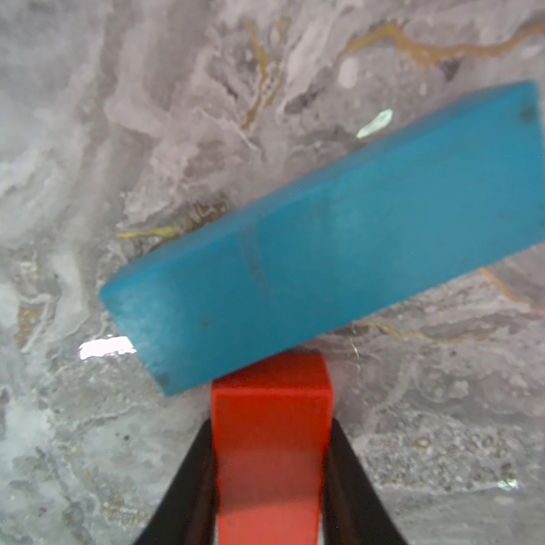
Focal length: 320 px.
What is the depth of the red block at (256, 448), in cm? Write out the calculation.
Real size ≈ 2.8 cm
Edge pixels: (214, 448), (326, 448)
Size in the image = 326 - 214 = 112 px
Depth = focal length · real size / size in the image = 320 · 2.8 / 112 = 8.0 cm
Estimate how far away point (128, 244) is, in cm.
7.7
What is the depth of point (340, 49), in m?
0.06
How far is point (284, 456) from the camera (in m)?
0.08
